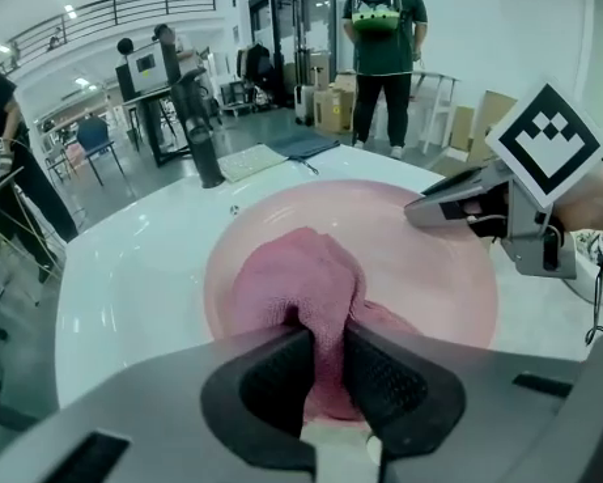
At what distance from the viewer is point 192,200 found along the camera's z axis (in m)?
0.319

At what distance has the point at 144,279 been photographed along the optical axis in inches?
8.53

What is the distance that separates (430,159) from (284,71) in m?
3.415

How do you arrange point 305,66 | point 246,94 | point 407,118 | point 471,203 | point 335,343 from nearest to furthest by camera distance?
1. point 335,343
2. point 471,203
3. point 407,118
4. point 305,66
5. point 246,94

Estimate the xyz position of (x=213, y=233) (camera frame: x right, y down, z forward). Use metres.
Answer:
(-0.121, -0.010, 0.267)

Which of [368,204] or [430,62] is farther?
[430,62]

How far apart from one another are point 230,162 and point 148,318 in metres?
0.303

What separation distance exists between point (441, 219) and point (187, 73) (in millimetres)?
346

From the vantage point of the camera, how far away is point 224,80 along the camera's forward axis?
3667 mm

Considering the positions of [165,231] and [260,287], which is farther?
[165,231]

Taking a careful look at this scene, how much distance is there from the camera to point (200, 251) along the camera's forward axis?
0.809 ft

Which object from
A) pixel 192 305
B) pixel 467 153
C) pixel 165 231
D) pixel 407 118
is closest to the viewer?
pixel 192 305

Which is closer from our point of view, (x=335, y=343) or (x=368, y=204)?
(x=335, y=343)

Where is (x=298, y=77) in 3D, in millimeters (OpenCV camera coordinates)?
(-118, -3012, 2994)

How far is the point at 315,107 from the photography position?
2.147 meters

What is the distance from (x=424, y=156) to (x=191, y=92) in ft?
6.679

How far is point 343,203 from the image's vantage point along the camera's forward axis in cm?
24.3

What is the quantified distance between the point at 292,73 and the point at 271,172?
405.7 centimetres

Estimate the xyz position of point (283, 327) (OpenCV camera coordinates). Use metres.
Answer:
(-0.010, 0.044, 0.099)

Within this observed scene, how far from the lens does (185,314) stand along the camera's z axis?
0.189 metres

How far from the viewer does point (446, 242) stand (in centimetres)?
18.6

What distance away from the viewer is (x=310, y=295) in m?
0.102

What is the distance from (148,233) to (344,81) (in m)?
2.670
